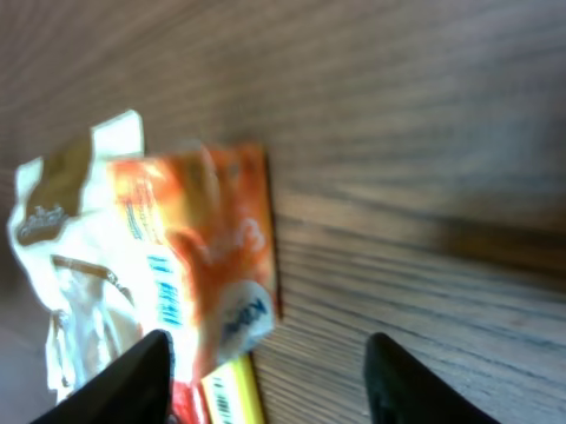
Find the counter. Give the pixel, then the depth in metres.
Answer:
(465,141), 0.105 metres

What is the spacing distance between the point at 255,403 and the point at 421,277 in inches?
3.94

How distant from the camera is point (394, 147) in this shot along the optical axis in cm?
11.6

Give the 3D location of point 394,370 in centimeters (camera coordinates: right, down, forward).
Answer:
(2.1, 3.0, 7.3)

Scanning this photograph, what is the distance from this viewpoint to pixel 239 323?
0.13 meters

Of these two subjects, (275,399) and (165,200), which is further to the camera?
(275,399)

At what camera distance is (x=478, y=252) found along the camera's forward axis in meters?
0.11

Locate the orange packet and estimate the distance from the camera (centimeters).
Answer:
(208, 265), 12.0 centimeters

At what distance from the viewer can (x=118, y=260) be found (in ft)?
0.62

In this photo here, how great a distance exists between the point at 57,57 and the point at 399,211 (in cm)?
21.1

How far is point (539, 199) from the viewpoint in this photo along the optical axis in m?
0.10

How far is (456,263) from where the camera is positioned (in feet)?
0.37

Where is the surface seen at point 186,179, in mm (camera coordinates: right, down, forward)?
(-29, -10, 113)

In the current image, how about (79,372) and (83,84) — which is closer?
(83,84)

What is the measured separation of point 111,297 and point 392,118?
0.17 metres

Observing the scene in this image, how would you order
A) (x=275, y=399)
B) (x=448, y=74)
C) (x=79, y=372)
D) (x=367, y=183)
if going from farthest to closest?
(x=79, y=372), (x=275, y=399), (x=367, y=183), (x=448, y=74)

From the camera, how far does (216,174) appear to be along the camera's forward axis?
124 mm

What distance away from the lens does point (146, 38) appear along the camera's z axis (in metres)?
0.17
